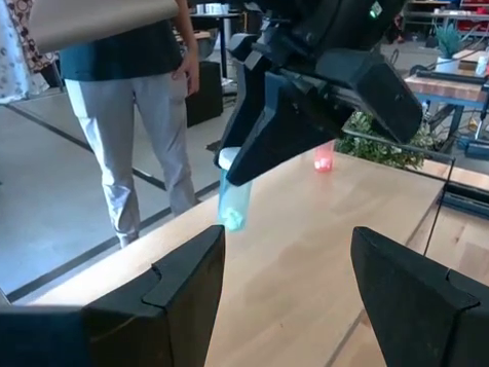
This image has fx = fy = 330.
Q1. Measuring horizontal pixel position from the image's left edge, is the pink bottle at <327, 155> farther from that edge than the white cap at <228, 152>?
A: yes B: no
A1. A

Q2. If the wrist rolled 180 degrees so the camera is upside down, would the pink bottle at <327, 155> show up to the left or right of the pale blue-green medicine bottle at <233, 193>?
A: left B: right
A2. A

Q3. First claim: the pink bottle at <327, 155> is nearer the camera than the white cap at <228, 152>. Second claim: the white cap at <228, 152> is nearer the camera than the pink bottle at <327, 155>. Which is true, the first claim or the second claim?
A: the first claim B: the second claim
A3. B

